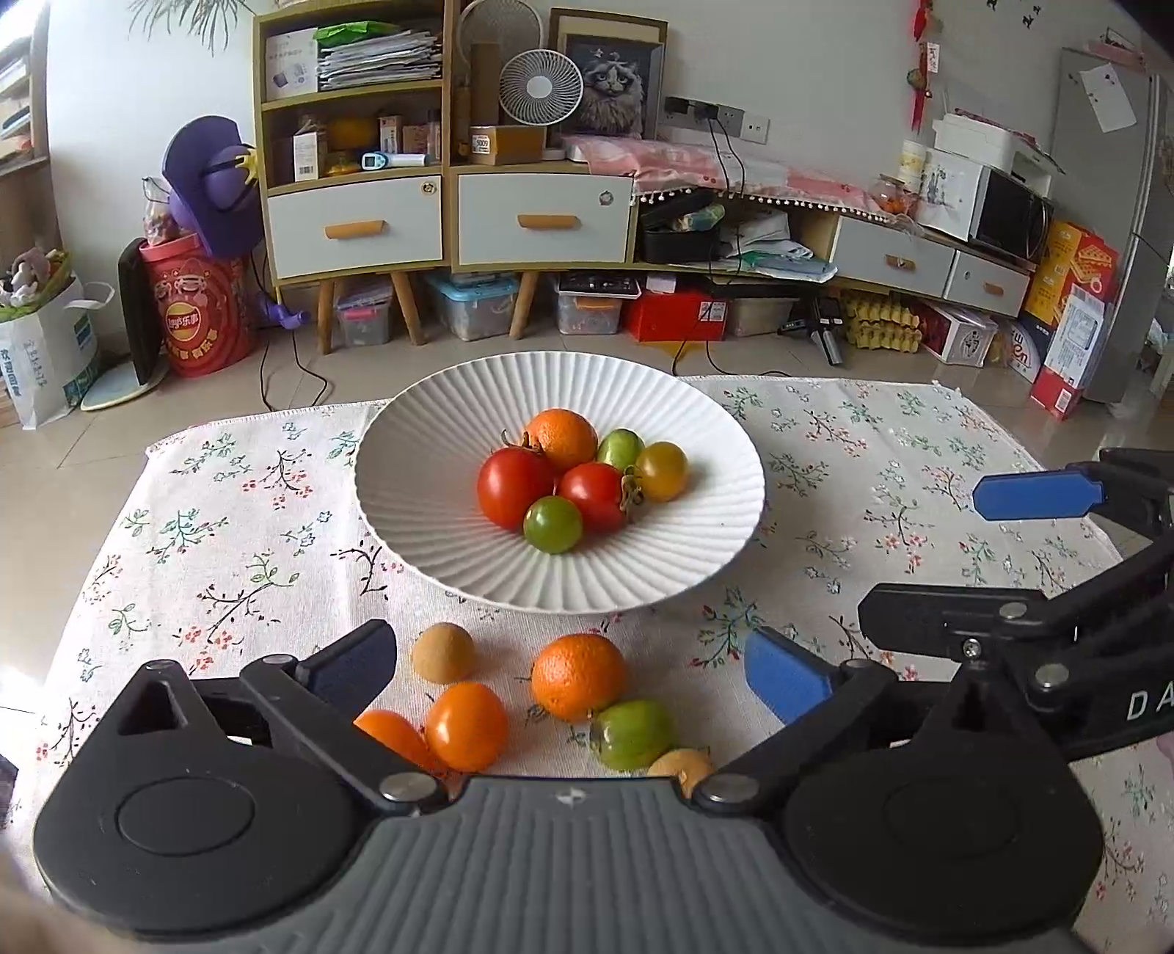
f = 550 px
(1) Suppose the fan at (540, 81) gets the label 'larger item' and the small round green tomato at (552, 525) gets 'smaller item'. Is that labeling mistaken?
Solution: no
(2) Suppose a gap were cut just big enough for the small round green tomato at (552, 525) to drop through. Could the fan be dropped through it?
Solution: no
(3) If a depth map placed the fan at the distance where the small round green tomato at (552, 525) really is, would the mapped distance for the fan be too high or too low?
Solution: too low
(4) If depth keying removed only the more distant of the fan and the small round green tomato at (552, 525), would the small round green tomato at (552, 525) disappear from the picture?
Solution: no
